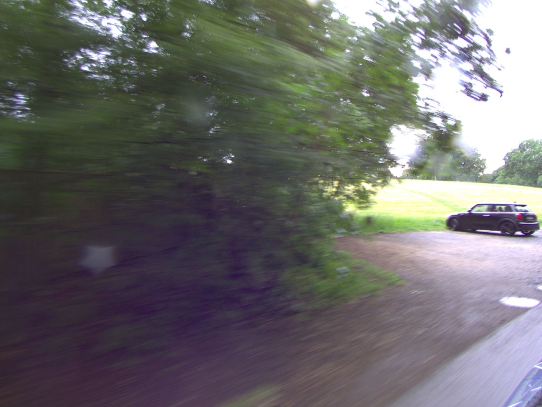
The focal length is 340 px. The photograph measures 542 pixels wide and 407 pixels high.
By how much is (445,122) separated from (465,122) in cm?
35

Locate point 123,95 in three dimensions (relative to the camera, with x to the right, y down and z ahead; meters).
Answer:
(-1.33, -0.94, 3.04)

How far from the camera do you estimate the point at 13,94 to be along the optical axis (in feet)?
9.64

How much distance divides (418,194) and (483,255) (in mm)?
31982

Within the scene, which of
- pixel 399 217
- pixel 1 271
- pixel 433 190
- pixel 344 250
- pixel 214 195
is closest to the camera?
pixel 1 271

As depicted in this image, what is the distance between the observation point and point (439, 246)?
10878 mm

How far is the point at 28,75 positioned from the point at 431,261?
880 centimetres

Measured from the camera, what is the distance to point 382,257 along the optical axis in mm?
9078

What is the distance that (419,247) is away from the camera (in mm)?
10682

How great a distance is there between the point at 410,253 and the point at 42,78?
9.25 meters

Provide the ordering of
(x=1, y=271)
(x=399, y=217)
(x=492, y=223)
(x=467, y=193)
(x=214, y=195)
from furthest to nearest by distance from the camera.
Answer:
(x=467, y=193) > (x=399, y=217) > (x=492, y=223) > (x=214, y=195) > (x=1, y=271)

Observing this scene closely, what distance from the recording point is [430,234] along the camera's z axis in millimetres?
14123

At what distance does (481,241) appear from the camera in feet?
40.9

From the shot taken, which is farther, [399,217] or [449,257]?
[399,217]

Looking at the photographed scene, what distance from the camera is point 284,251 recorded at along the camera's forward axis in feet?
27.0

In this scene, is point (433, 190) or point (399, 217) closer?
point (399, 217)

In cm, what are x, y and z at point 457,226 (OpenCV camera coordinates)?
(917, 108, 1644)

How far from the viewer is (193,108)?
2.72 metres

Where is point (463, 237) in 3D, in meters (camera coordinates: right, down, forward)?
(7.67, 1.30, 13.31)

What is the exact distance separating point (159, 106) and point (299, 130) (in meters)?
3.84

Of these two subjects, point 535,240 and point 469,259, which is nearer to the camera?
point 469,259

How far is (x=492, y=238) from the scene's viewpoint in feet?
42.7

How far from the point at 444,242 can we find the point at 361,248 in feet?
12.7
